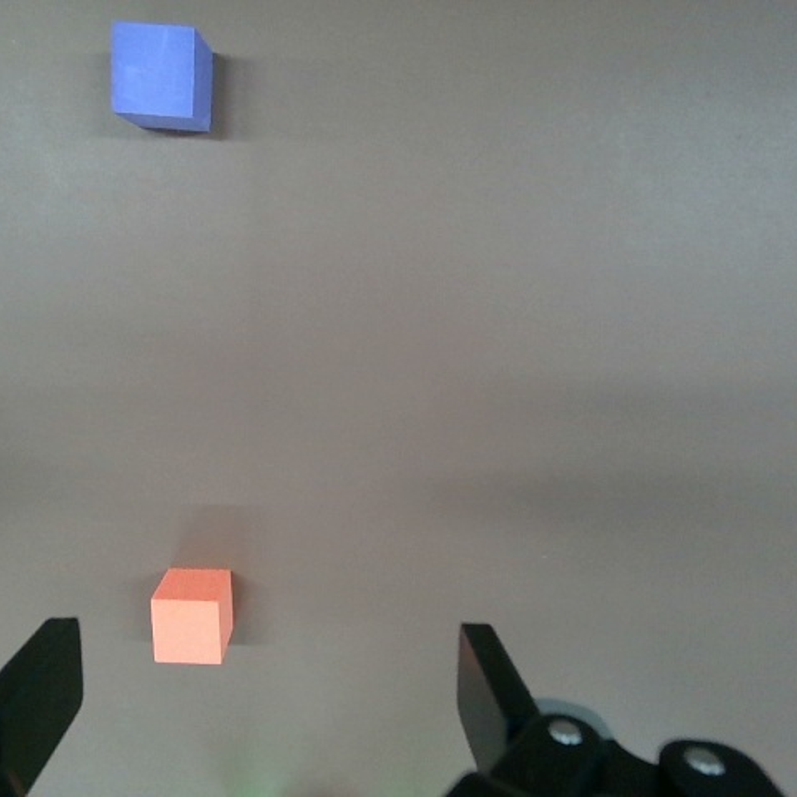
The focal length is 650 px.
### Horizontally in the frame, is the hand to the right or left of the blue block seen at (160, 62)?
Right

### Given the fingertips' 9 in straight-line range, does the orange block seen at (193, 598) lie in range? Yes or no?
No

### If the orange block seen at (193, 598) were slid to the blue block seen at (160, 62), which way would it move in the image, down or up?
Up

